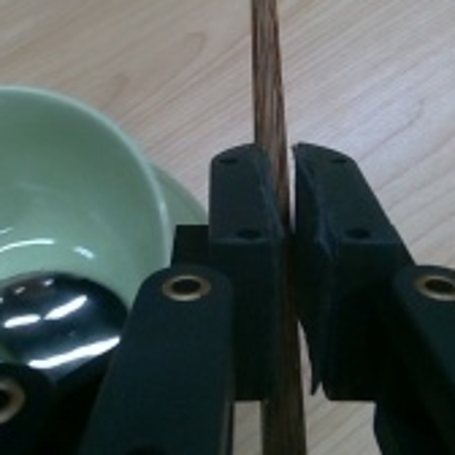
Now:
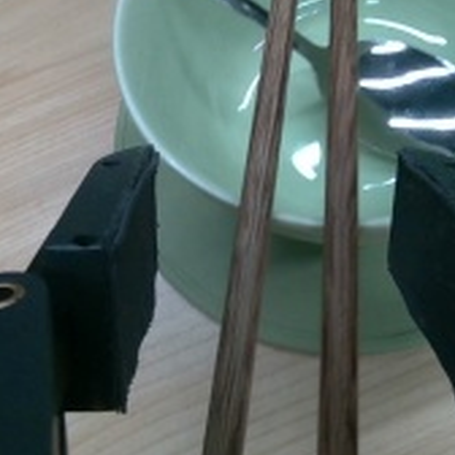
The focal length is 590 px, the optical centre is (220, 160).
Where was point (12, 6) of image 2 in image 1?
out of view
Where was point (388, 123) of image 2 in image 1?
[31, 359]
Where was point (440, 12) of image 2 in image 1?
[85, 230]
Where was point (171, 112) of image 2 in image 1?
out of view
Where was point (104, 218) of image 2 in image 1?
on the gripper
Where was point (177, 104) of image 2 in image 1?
out of view
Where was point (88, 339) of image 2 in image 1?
on the gripper
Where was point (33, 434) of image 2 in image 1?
on the gripper
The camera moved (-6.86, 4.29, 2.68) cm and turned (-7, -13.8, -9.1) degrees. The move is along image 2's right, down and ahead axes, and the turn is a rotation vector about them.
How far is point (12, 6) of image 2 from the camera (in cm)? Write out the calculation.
Same point in image 1: out of view, so can't triangulate
Estimated depth: about 26.8 cm
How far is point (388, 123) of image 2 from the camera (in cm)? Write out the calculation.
Same point in image 1: (31, 359)
Lens distortion: small
Corrected for the turn = (31, 359) rotated by (7, 13.8, 9.1) degrees = (161, 255)
Shift in x = 161 - 388 = -227 px
Pixels from centre = 161 - 220 = -59 px
Depth = (focal length * move right - pixels from centre * move ahead) / shift = (590 * (-6.86) - (-59) * 2.68) / (-227) = (-4047.4 - (-158.12)) / (-227) = -3889.28 / (-227) = 17.1 cm
